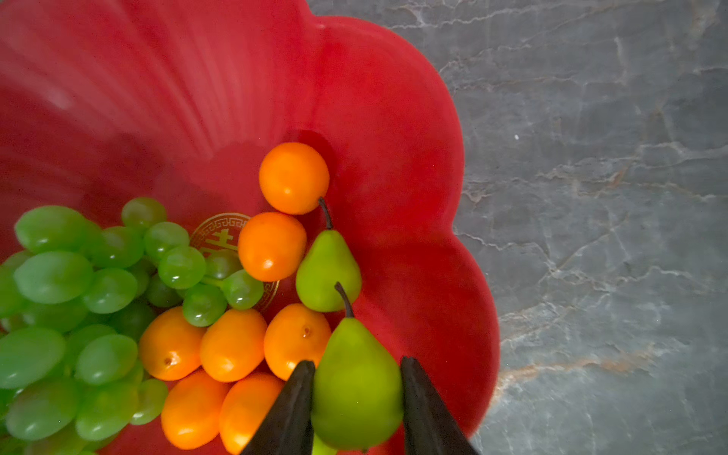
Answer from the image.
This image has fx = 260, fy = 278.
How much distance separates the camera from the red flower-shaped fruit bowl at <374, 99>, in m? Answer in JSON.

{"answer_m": 0.099}

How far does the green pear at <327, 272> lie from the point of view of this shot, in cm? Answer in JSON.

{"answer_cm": 11.3}

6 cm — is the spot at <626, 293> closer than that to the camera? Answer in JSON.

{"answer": false}

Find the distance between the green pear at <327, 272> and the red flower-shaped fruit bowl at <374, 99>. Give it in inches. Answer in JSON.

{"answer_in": 2.7}

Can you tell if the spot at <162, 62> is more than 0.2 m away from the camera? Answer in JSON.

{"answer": false}

